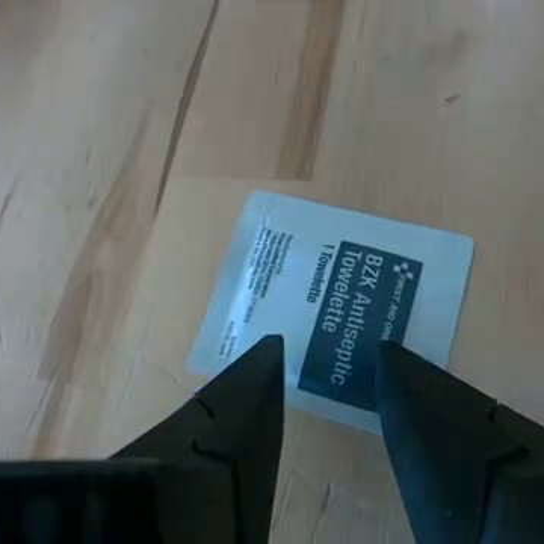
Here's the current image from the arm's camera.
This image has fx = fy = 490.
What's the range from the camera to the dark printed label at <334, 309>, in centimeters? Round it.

Maybe 12 cm.

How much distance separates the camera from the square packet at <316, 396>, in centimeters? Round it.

Its depth is about 11 cm.

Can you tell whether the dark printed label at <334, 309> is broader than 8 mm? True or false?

true

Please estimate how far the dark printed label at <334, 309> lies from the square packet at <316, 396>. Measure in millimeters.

Estimated: 21 mm.

